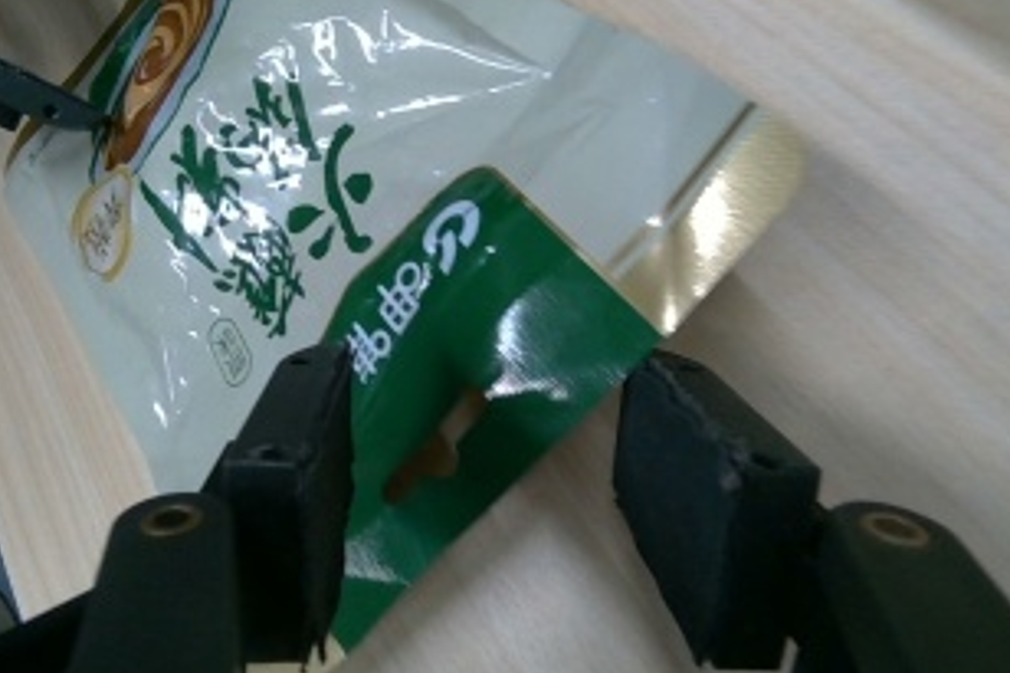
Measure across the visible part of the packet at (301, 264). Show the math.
Actual size ≈ 13.1 cm
Edges: (135, 431), (562, 4)
Size in pixels = √((562 − 135)² + (431 − 4)²) = 604 px
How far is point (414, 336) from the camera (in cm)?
12.2
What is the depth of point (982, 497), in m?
0.096
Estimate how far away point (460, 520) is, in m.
0.118
